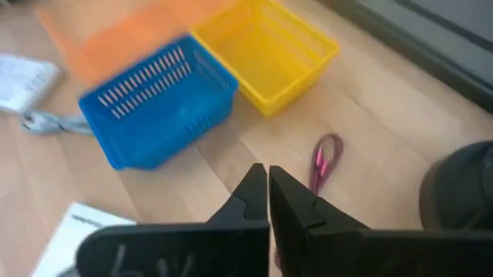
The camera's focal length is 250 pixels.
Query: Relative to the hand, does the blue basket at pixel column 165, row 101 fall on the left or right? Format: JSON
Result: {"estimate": "left"}
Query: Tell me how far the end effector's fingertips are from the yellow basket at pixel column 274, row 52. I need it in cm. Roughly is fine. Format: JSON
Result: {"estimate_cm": 28}
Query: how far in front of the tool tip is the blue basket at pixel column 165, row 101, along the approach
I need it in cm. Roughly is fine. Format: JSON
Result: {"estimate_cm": 23}
